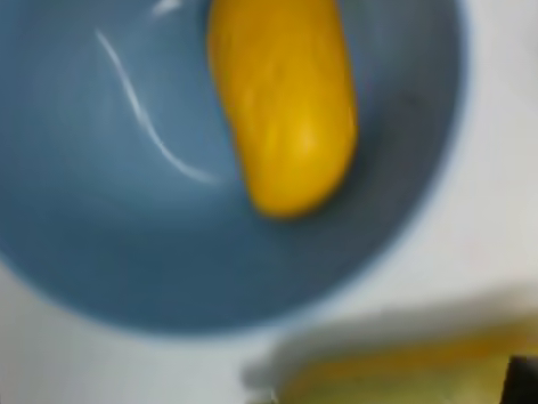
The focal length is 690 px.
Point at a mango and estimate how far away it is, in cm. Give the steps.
Position in the image: (284, 81)
Endpoints: (220, 98), (350, 71)
Size in pixels = sqrt((350 - 220)^2 + (98 - 71)^2) = 133 px
Real size: about 5.6 cm
Distance from the camera = focal length * real size / size in pixels = 690 * 5.6 / 133 = 29.1 cm
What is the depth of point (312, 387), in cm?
31.5
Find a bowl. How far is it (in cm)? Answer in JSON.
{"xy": [31, 188], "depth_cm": 30.4}
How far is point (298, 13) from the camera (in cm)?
27.9
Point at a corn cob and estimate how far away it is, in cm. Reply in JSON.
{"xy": [429, 390], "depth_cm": 30.8}
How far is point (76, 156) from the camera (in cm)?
33.3
